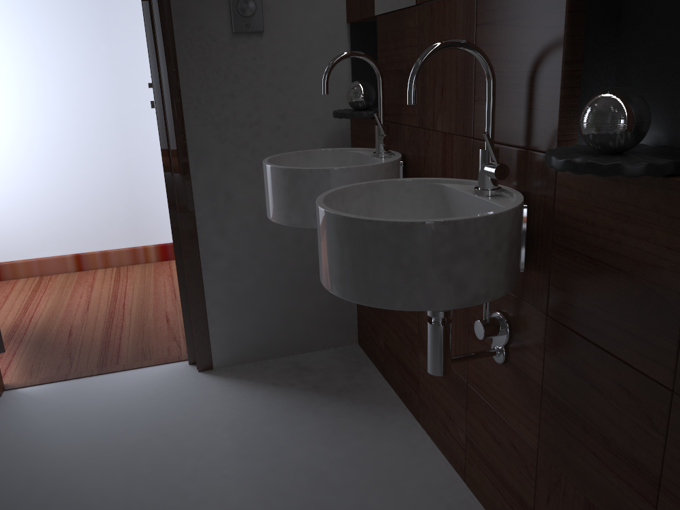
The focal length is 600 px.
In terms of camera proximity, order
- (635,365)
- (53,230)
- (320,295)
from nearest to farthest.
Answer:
1. (635,365)
2. (320,295)
3. (53,230)

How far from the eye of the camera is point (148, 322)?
2.86 metres

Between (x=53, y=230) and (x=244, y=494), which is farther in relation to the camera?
(x=53, y=230)

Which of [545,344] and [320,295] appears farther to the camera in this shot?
[320,295]

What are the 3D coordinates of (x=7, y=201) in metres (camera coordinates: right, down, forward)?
(-1.90, -0.31, 3.45)

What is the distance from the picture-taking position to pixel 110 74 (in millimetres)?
3421

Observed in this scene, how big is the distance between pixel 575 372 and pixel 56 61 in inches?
128

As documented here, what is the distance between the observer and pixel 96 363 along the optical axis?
247 cm

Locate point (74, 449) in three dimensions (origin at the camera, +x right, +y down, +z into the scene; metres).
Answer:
(-0.84, 0.62, 1.91)

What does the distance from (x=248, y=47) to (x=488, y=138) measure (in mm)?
1207

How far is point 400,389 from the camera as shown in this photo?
82.5 inches

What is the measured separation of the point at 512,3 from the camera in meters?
1.18

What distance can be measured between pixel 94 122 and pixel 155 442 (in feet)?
7.25

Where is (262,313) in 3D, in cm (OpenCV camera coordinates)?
(-30, 23, 238)

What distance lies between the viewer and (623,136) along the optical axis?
35.5 inches

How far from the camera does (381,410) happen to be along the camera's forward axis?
6.73 ft

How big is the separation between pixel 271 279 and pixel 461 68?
1218 millimetres

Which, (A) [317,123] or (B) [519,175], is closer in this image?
(B) [519,175]

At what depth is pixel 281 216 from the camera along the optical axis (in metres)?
1.71

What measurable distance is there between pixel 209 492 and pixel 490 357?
0.87 meters

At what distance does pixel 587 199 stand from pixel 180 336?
2.05 meters

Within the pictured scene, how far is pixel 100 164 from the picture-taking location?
3.54 meters

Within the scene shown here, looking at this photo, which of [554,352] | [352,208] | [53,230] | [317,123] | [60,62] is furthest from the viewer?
[53,230]
